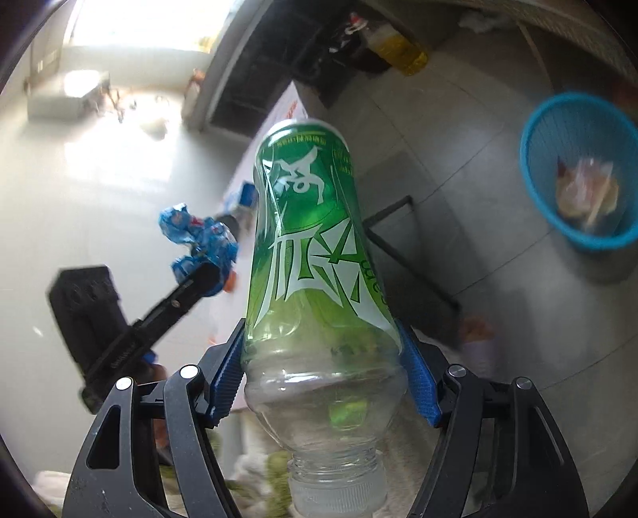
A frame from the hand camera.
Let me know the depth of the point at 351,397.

Looks like 7.5 centimeters.

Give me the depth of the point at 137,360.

Somewhere near 13.8 centimeters.

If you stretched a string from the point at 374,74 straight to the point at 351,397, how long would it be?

roughly 135.0 centimeters

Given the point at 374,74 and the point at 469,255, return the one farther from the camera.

The farther one is the point at 374,74.

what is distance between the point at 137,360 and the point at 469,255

Straight line: 62.0 centimeters.

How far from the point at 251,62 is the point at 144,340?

The distance is about 158.7 centimeters.

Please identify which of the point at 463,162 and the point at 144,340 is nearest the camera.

The point at 144,340.

